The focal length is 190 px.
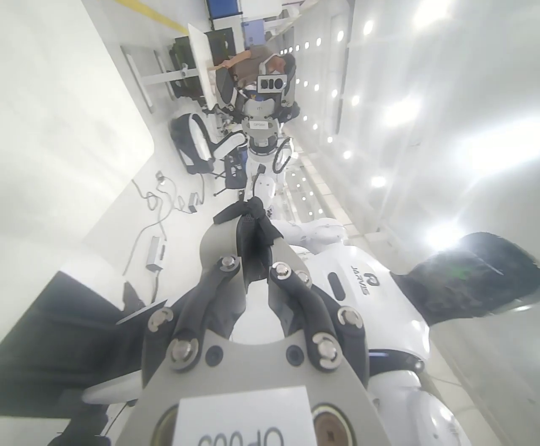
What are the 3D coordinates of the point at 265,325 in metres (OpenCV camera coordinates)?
(0.013, 0.242, 0.438)

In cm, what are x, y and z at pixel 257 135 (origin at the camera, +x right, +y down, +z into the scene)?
(-0.5, -16.9, 37.0)

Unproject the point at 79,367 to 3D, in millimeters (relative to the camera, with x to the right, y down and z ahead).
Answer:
(-552, 448, 577)

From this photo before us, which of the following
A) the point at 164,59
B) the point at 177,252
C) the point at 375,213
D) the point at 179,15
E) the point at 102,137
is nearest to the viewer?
the point at 102,137

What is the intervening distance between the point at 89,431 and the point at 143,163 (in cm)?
84.9

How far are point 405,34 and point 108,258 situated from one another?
205.54 inches

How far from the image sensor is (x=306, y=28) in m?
5.267

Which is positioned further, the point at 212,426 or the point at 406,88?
the point at 406,88

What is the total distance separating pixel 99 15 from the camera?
4.476ft

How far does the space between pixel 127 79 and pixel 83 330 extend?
74.18 inches

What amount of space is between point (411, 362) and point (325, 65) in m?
6.879

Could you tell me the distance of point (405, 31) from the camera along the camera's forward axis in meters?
3.184

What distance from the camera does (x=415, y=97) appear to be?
323.8 cm

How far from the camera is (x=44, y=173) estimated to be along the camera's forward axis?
303 millimetres

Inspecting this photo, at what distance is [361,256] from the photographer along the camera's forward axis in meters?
0.482

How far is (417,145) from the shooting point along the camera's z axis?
10.981 feet

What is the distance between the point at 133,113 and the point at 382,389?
90.4 cm

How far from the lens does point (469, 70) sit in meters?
2.525

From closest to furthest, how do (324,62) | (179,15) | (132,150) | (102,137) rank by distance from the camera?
1. (102,137)
2. (132,150)
3. (179,15)
4. (324,62)

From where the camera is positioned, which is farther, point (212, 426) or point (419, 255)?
point (419, 255)

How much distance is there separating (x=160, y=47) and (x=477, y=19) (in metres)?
3.955

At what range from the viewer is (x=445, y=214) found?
10.260 ft

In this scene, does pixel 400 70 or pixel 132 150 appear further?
pixel 400 70
